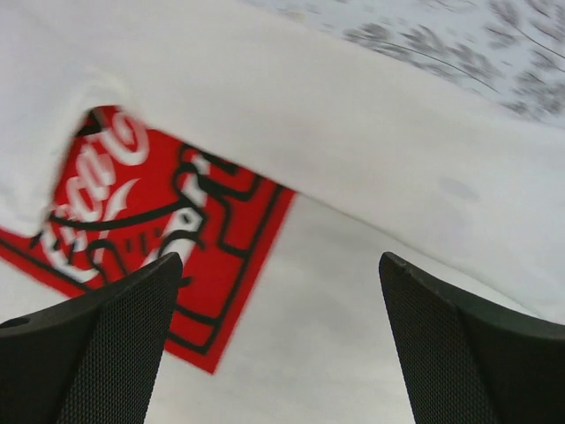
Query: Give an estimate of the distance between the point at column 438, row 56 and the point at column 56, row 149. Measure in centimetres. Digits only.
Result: 29.9
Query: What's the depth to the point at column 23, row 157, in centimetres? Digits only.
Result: 28.3
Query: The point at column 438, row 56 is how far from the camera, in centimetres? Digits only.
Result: 23.6
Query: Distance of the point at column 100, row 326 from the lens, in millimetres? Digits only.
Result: 84
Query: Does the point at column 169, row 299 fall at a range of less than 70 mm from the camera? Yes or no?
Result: No
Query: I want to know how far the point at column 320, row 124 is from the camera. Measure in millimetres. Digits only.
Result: 247
